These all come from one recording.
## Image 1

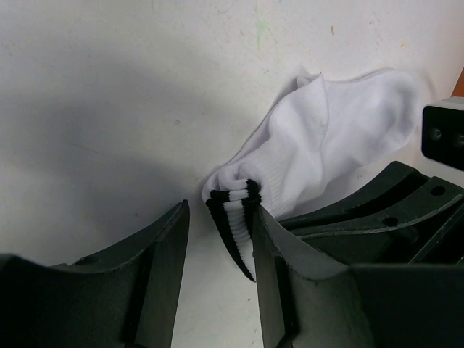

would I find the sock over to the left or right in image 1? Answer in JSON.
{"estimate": "right"}
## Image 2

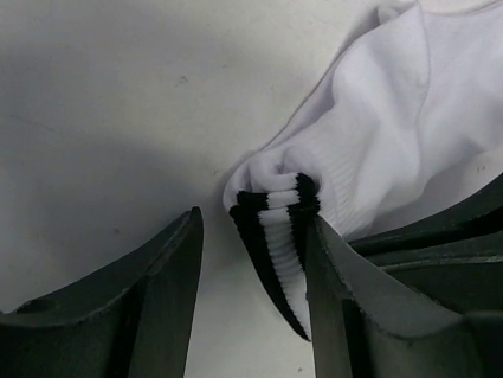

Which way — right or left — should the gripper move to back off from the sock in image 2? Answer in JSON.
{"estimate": "left"}
